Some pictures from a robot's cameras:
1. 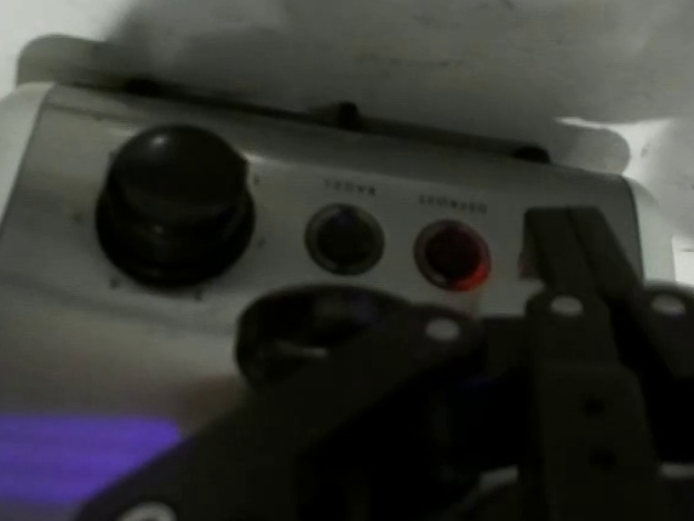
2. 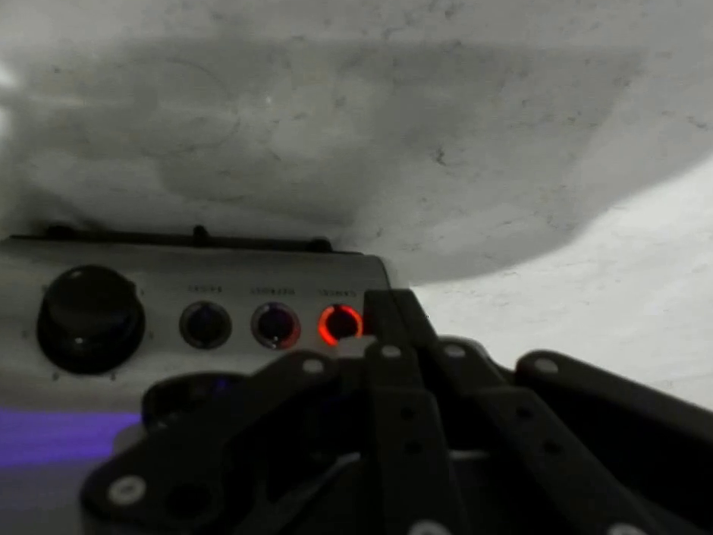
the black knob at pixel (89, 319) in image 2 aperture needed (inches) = 1.2
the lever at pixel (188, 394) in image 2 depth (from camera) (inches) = 6.1
